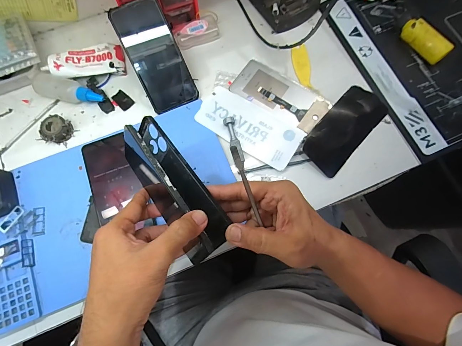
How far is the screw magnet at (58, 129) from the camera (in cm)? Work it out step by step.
Edges: (38, 130), (74, 130)
Actual size ≈ 5.7 cm
Size in pixels = 74 - 38 = 36 px
Focal length ≈ 260 px
Distance = focal length · actual size / size in pixels = 260 · 5.7 / 36 = 41.2 cm
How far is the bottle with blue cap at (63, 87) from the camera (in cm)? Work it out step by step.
Edges: (31, 79), (104, 99)
Actual size ≈ 12.3 cm
Size in pixels = √((104 - 31)² + (99 - 79)²) = 76 px
Distance = focal length · actual size / size in pixels = 260 · 12.3 / 76 = 42.1 cm
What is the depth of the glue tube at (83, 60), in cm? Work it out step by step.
Edges: (40, 68), (125, 63)
Actual size ≈ 14.4 cm
Size in pixels = √((125 - 40)² + (68 - 63)²) = 85 px
Distance = focal length · actual size / size in pixels = 260 · 14.4 / 85 = 44.0 cm
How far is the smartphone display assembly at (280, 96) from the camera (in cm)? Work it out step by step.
Edges: (239, 73), (321, 119)
Actual size ≈ 15.3 cm
Size in pixels = √((321 - 239)² + (119 - 73)²) = 94 px
Distance = focal length · actual size / size in pixels = 260 · 15.3 / 94 = 42.3 cm
